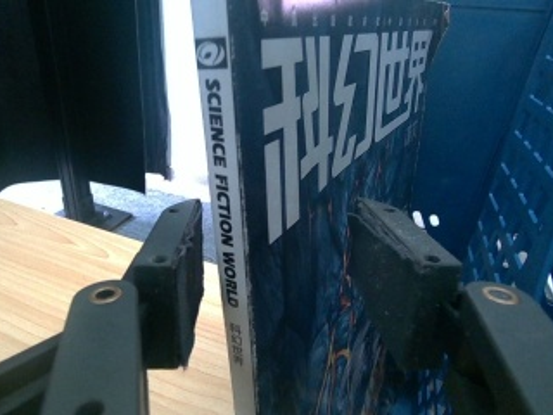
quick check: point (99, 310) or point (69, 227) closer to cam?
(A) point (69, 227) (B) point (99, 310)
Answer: (B) point (99, 310)
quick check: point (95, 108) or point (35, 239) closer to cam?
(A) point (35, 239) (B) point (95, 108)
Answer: (A) point (35, 239)
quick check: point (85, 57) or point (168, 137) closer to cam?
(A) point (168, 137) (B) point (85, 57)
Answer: (B) point (85, 57)
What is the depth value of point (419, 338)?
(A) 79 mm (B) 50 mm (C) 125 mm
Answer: (A) 79 mm
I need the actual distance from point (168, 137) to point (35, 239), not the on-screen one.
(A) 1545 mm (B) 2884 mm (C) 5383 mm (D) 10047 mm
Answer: (A) 1545 mm
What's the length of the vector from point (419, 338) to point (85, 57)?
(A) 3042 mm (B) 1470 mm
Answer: (B) 1470 mm
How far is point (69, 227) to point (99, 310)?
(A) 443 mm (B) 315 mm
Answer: (A) 443 mm
